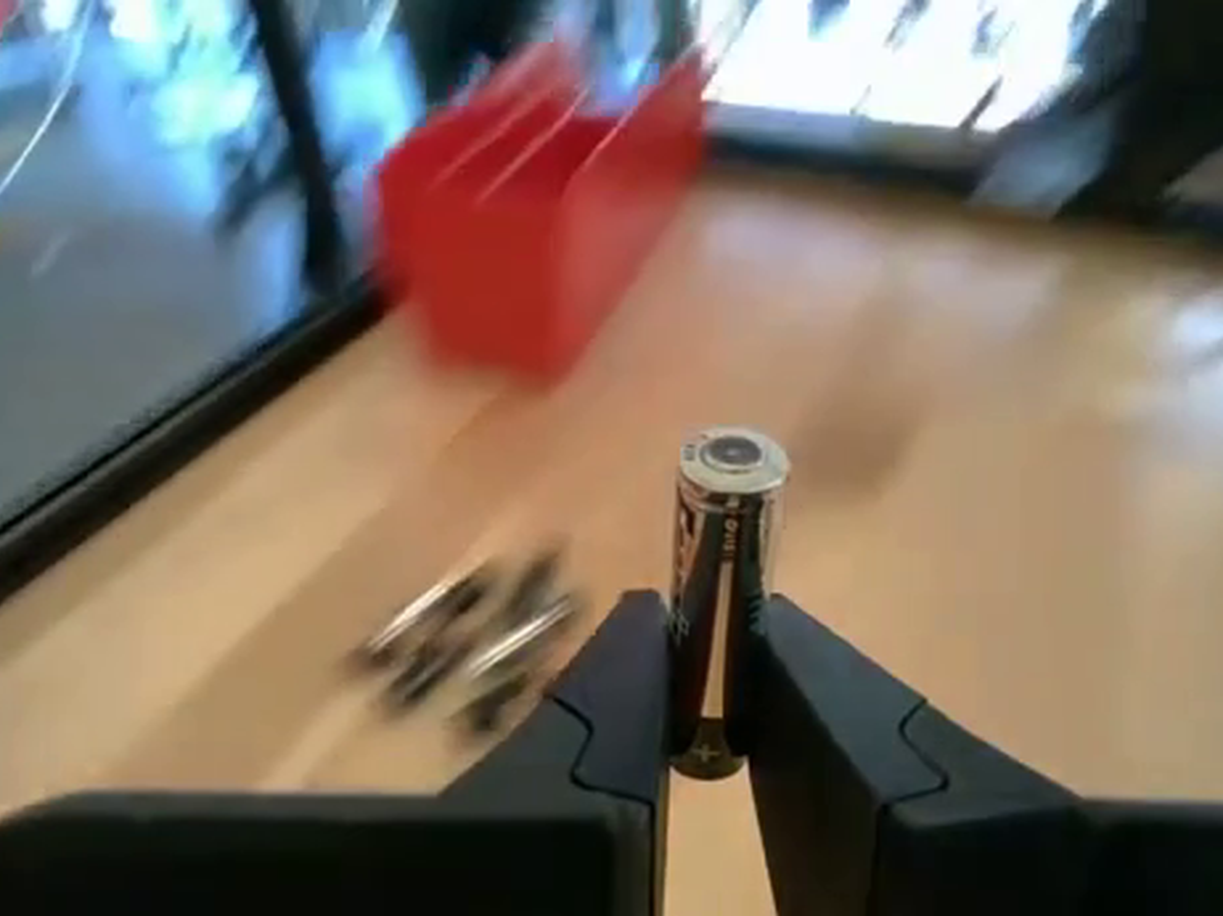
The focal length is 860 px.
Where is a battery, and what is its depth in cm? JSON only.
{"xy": [734, 464], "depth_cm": 8.6}
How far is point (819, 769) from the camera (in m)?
0.07
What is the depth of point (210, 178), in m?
2.77
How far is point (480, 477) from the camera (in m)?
0.38
